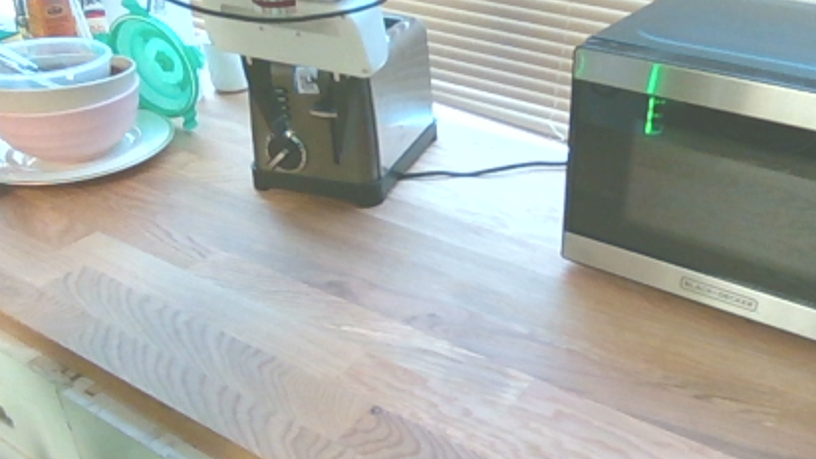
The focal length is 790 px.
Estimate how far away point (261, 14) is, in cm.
74.6
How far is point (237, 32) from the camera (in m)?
0.770
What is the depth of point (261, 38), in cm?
76.0
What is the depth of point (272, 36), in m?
0.751
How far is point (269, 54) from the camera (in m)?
0.767
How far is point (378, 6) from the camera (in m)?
0.718
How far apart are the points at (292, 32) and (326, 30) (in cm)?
3.9
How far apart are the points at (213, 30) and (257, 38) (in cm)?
5.6
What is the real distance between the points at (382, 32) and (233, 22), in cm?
15.7
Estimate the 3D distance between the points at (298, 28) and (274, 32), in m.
0.030
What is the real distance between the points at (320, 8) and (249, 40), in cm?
11.4
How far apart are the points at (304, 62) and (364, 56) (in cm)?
7.5
